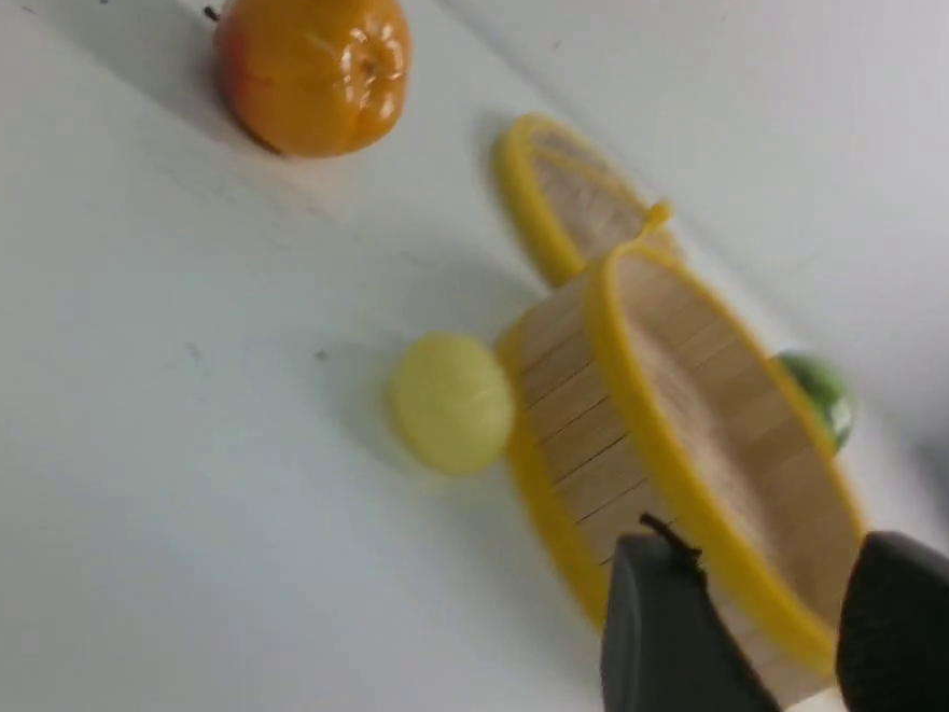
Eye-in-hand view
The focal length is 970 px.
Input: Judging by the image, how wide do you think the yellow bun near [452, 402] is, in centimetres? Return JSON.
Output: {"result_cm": 5}
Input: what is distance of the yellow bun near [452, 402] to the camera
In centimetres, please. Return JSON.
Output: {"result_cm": 34}
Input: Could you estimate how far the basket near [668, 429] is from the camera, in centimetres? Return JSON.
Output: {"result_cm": 37}
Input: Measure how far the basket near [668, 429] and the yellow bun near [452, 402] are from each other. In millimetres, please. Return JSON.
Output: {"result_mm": 88}
